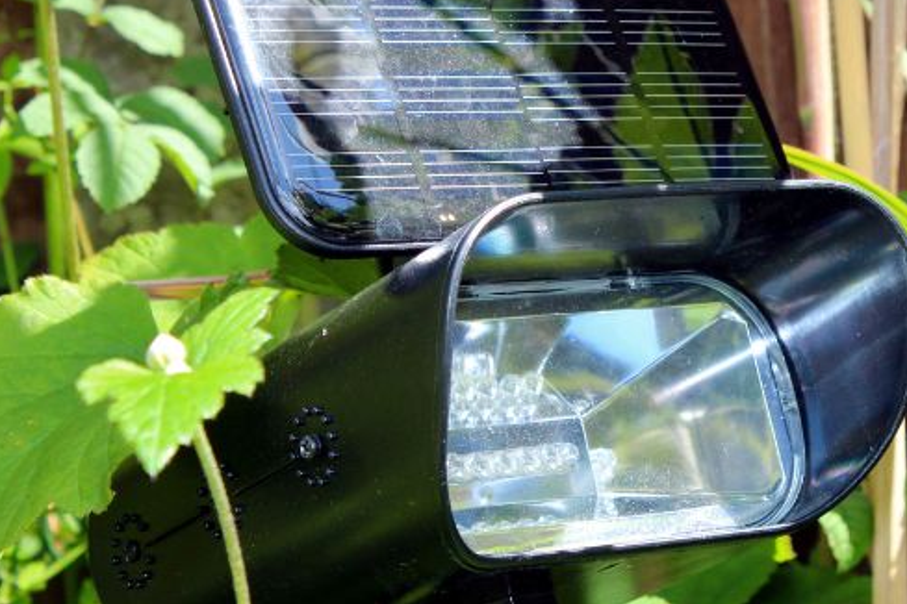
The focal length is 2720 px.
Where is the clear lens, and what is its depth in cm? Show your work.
Position in the image: (616, 417)
Edges: (449, 425), (794, 402)
Size in pixels = √((794 − 449)² + (425 − 402)²) = 346 px
Physical size ≈ 6.8 cm
Distance = focal length × physical size / size in pixels = 2720 × 6.8 / 346 = 53.5 cm
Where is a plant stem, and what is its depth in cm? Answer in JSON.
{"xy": [49, 47], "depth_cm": 62.9}
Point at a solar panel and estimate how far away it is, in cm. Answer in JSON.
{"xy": [457, 28], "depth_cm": 54.9}
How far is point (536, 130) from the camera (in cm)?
54.4
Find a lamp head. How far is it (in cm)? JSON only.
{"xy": [514, 251], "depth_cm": 51.8}
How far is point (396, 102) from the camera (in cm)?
53.1
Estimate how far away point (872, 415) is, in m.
0.541
